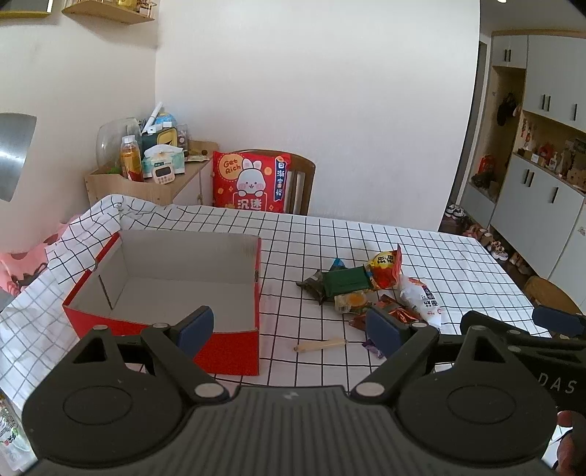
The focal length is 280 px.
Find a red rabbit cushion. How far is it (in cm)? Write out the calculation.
Location: (247, 181)
Edges: (213, 180), (285, 183)
Span in the image = √((285 − 213)² + (183 − 180)²) = 72 px
Physical span ≈ 33.6 cm
Distance = focal length × physical span ÷ span in the image = 280 × 33.6 ÷ 72 = 130.7 cm
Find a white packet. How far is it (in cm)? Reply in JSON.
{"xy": [416, 294], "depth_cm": 47.5}
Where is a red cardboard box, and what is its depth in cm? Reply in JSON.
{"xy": [151, 276], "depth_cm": 49.5}
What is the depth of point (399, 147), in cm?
123.7
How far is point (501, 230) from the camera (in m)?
2.087
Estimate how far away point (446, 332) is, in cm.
43.8
